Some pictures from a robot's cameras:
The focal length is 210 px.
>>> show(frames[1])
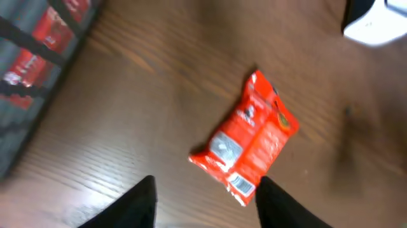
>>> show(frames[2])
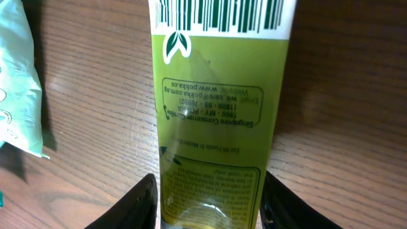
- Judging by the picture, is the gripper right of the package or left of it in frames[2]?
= right
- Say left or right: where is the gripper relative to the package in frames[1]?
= right
